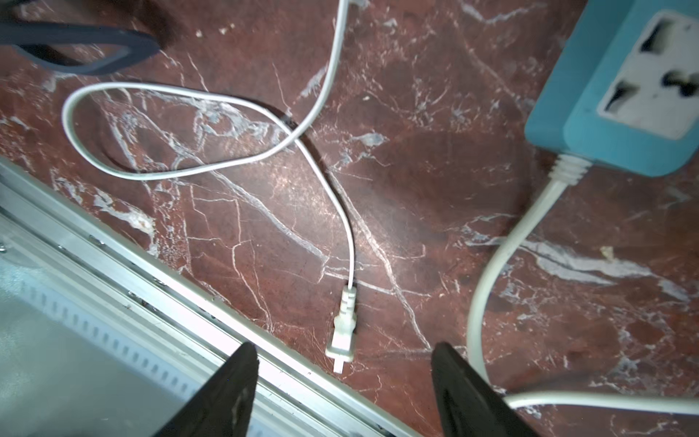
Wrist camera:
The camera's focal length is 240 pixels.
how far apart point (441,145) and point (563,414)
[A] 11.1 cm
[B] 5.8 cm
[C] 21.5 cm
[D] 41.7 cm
[C]
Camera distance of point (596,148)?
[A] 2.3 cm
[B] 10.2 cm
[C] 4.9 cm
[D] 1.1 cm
[B]
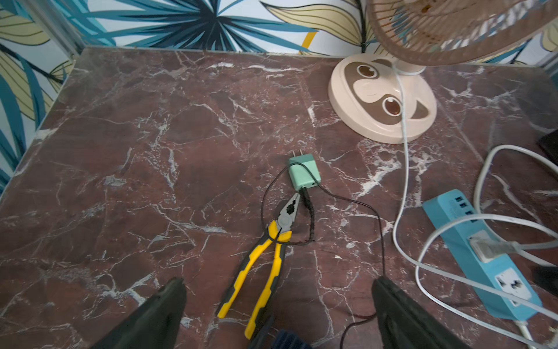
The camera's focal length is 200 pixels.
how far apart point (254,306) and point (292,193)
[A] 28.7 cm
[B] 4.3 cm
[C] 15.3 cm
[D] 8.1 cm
[C]
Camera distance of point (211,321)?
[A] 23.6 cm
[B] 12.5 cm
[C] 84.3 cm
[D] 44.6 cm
[A]
